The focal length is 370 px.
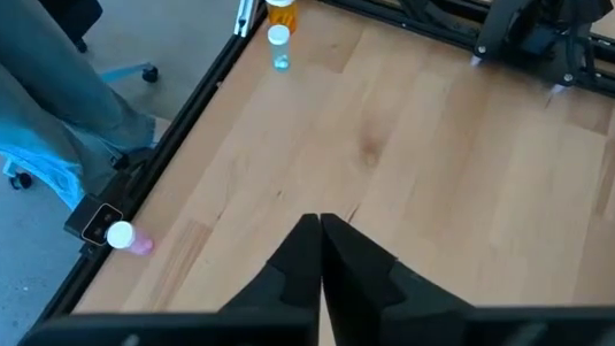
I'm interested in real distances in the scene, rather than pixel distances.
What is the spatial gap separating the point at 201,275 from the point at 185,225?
0.205 feet

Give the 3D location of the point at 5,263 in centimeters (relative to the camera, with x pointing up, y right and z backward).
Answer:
(-32.2, -107.1, -125.1)

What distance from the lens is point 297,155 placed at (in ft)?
1.534

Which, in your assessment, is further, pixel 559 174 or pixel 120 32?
pixel 120 32

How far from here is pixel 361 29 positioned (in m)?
0.543

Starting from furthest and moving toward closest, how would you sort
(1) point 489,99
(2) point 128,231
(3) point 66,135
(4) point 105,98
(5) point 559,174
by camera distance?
(4) point 105,98 → (3) point 66,135 → (1) point 489,99 → (5) point 559,174 → (2) point 128,231

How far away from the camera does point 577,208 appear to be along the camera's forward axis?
435 millimetres

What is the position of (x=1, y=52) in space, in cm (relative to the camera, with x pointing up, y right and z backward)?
(25.0, -63.2, -72.3)

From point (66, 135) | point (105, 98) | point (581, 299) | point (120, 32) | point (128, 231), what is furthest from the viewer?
point (120, 32)

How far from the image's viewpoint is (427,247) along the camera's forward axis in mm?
421

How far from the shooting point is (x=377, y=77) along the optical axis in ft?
1.672

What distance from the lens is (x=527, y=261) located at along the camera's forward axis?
0.414 metres

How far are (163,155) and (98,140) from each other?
0.896 m

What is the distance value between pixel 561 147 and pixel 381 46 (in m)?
0.262

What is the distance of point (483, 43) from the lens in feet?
1.631

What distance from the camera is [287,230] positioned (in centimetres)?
43.2

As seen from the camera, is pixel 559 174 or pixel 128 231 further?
pixel 559 174

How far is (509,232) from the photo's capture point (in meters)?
0.426

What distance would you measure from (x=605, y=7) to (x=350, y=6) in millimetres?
300

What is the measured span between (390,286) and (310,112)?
17.24 inches

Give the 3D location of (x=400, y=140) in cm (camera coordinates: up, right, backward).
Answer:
(4.1, 11.6, -47.3)

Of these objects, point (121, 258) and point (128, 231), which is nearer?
point (128, 231)
